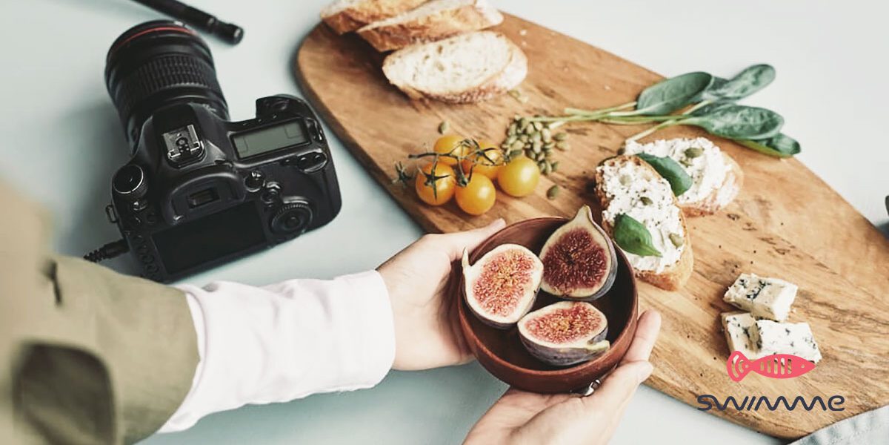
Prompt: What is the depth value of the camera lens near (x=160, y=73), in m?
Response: Depth: 0.832 m.

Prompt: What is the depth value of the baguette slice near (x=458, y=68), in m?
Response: Depth: 0.931 m.

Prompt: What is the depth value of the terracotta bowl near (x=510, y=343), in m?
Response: Depth: 0.734 m.

